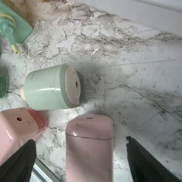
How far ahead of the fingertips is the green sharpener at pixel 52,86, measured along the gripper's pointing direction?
1.9 in.

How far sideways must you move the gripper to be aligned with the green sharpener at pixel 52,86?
1.4 in to the left.

